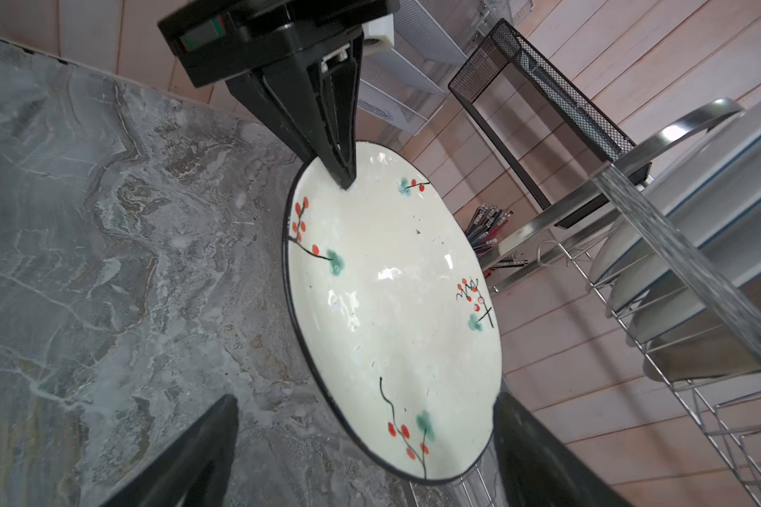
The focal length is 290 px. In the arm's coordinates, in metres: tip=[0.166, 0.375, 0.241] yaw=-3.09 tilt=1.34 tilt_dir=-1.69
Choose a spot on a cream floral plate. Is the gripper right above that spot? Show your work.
Cream floral plate: at (391, 305)
Spot straight below the gripper: (190, 503)
Gap right in the picture ≈ 0.042 m
Gap up in the picture ≈ 0.072 m
Picture right, in the arm's axes = (cos(yaw), sin(yaw)) = (cos(-3.09), sin(-3.09)) = (-0.999, -0.052)
Picture up, in the arm's axes = (-sin(yaw), cos(yaw)) = (0.052, -0.999)
Move = gap right × picture right + gap up × picture up = 0.042 × (-0.999, -0.052) + 0.072 × (0.052, -0.999) = (-0.038, -0.074) m
Goal = tip + move = (0.166, 0.375) + (-0.038, -0.074) = (0.128, 0.301) m
Length of the move = √((-0.038)² + (-0.074)²) = 0.083 m
Lined up (within 0.02 m)? 0.083 ≥ 0.02, so no
